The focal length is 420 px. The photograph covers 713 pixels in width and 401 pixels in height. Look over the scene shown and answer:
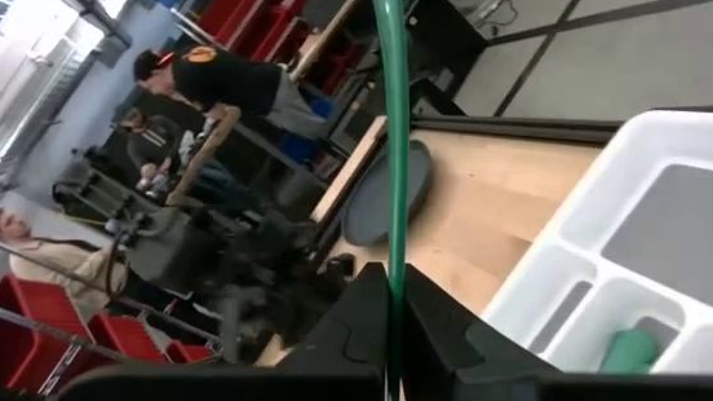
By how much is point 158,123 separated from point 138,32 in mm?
1284

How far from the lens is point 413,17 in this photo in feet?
8.058

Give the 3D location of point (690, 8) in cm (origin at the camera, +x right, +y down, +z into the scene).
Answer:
(122.7, -70.5, 155.5)

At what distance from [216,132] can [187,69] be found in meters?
0.393

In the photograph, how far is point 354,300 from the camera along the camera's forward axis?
0.264 feet

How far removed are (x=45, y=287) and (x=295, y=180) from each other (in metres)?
1.694

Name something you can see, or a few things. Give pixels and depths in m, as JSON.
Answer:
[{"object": "table", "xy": [503, 193], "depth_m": 0.481}]

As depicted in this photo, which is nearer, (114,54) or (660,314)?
(660,314)

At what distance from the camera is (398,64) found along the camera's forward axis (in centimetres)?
8.3

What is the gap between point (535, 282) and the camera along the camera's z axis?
320mm

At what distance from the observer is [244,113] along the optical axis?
2.621 metres

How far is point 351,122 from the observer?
8.118 feet

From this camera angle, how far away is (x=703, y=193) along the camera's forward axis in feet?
0.998

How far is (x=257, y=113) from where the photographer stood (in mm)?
2537

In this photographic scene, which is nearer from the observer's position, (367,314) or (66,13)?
(367,314)

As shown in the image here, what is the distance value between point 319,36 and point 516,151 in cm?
276.3

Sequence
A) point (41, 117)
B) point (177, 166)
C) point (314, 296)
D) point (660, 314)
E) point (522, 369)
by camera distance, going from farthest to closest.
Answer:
point (41, 117), point (177, 166), point (314, 296), point (660, 314), point (522, 369)

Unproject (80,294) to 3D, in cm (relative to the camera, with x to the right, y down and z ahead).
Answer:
(-122.3, 41.5, 181.2)
